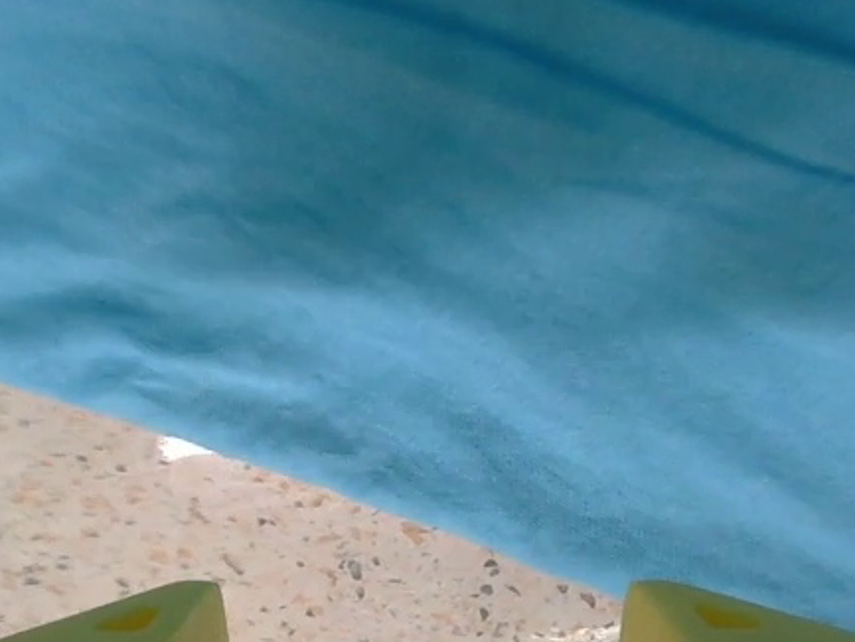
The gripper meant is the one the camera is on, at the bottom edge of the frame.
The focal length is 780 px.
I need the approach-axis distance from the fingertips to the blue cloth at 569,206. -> 0.050 meters or so.
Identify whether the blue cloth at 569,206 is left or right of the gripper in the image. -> Confirmed: right.
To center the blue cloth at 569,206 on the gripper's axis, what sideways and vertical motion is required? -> Move 0.023 meters to the right and 0.036 meters up.
